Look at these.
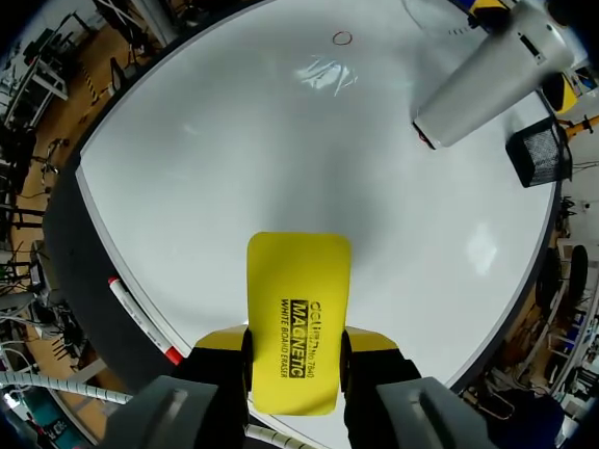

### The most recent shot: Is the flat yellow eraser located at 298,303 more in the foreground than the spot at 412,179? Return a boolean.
True

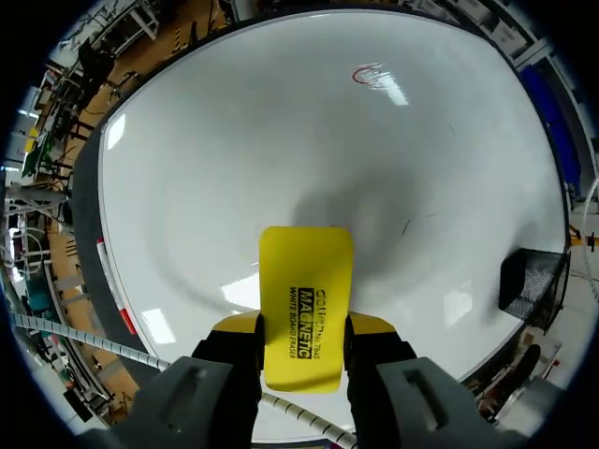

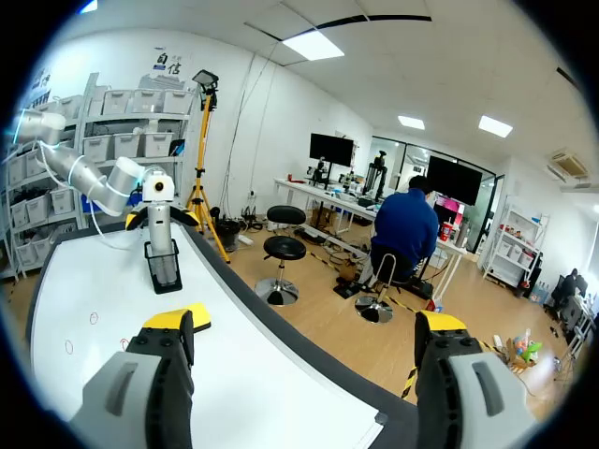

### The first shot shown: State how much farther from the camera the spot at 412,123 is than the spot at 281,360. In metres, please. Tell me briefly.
Roughly 0.106 meters farther from the camera.

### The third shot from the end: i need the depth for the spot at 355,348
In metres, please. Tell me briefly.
Somewhere near 0.077 meters.

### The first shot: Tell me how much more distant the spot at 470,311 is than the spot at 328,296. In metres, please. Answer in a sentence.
It's 0.093 meters deeper.

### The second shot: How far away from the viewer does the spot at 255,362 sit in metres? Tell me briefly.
0.063 meters.

